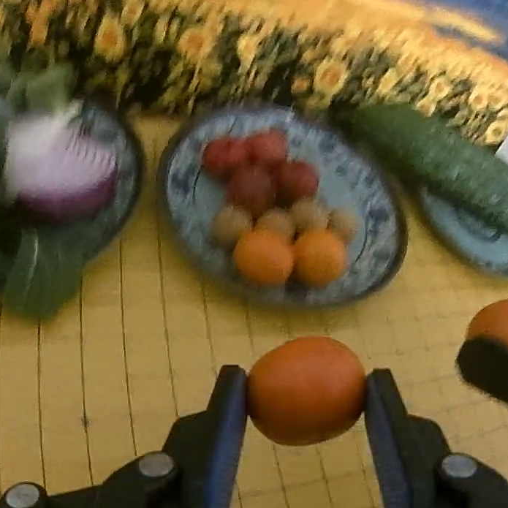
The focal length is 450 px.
Moving the orange at 305,391 over to the yellow grid board at 54,404 requires a horizontal shift in the frame to the left.
The yellow grid board at 54,404, compared to the blue-patterned oval plate at 354,183, appears on the left side in the image.
Sliding the yellow grid board at 54,404 over to the blue-patterned oval plate at 354,183 would move it in the image in this vertical direction: up.
Vertical direction of the orange at 305,391 from the blue-patterned oval plate at 354,183 in the frame: down
the blue-patterned oval plate at 354,183 is the destination; in depth from the camera, the orange at 305,391 goes farther
Pushing the blue-patterned oval plate at 354,183 to the yellow grid board at 54,404 moves it, in depth from the camera, closer
